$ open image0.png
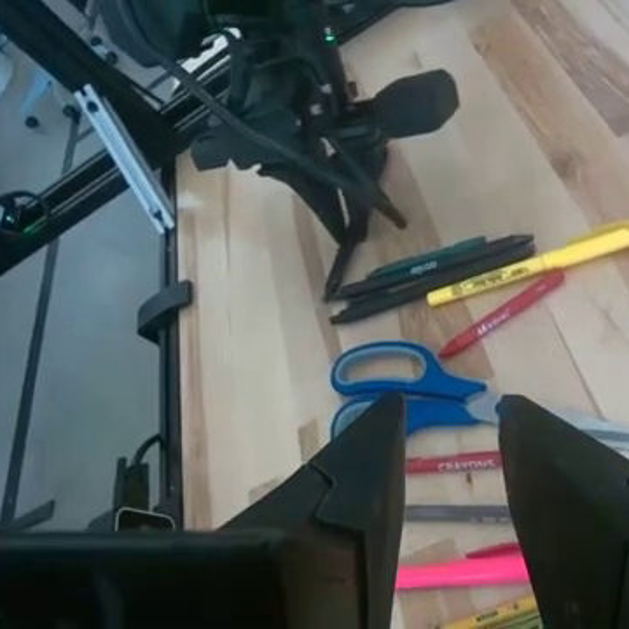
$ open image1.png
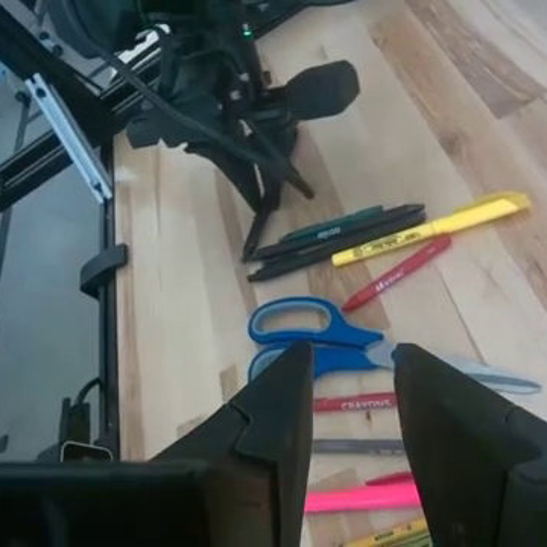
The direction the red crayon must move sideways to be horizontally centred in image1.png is left.
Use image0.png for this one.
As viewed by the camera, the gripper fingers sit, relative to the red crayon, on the left.
